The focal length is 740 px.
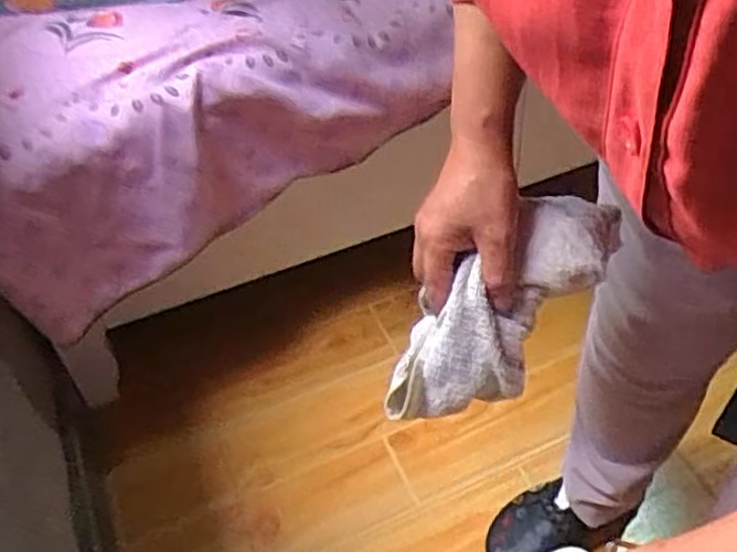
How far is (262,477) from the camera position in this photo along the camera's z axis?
1099 mm

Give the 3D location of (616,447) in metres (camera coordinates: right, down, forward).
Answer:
(0.280, 0.193, 0.844)

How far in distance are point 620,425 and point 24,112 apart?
0.719m

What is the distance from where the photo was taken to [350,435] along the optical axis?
1148 millimetres

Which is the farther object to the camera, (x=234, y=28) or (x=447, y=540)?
(x=447, y=540)

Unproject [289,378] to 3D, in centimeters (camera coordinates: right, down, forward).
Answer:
(-12.7, 16.4, 121.9)

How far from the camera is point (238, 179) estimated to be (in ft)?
3.064

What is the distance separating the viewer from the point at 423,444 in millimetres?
1126

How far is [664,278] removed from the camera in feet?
2.044

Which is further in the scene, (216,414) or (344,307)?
(344,307)

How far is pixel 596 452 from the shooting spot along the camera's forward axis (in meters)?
0.859

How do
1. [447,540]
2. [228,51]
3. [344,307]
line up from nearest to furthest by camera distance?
[228,51], [447,540], [344,307]

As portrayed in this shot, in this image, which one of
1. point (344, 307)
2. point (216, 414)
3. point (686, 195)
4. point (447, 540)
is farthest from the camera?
point (344, 307)

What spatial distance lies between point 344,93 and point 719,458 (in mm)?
731

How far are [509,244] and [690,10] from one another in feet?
1.026

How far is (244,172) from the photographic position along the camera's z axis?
0.939m

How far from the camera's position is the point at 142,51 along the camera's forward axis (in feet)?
2.679

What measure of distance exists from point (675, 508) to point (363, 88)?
0.763 m

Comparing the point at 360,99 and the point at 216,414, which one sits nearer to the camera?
the point at 360,99

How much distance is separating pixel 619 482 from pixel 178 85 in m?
0.681

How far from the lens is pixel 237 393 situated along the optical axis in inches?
46.95

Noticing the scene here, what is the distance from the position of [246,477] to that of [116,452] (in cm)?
21.6

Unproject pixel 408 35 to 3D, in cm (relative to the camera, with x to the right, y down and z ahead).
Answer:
(5.1, -30.5, 91.4)
